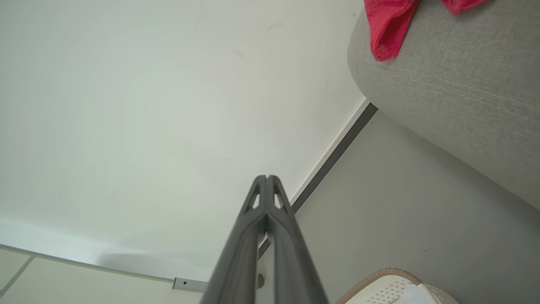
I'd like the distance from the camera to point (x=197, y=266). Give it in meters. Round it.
Approximately 1.07 meters.
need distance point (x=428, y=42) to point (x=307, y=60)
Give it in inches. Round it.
Approximately 17 inches.
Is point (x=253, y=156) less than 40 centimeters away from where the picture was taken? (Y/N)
N.
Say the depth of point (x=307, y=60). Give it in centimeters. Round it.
Approximately 59 centimeters.
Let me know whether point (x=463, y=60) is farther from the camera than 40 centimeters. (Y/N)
N.
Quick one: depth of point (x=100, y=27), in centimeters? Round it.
Approximately 49 centimeters.
